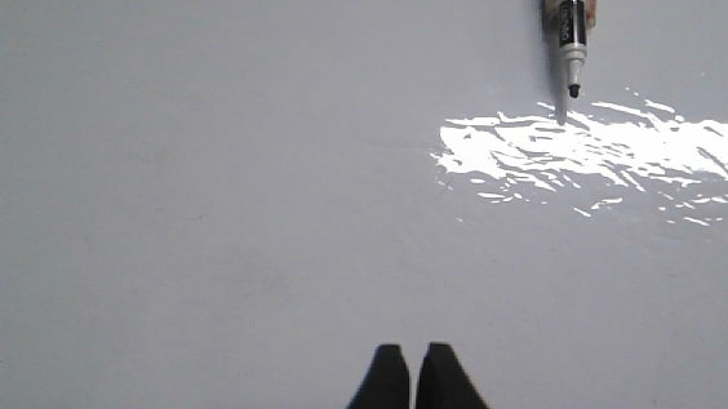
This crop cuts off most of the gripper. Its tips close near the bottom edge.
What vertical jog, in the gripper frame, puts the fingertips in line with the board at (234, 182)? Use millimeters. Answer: Down: 30 millimeters
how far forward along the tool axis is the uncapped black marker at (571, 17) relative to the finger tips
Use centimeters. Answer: Approximately 26.2 centimeters
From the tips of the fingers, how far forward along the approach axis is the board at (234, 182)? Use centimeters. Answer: Approximately 21.3 centimeters
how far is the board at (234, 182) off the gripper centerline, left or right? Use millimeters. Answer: Left: 88 millimeters
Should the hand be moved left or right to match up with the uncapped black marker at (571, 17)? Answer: Right
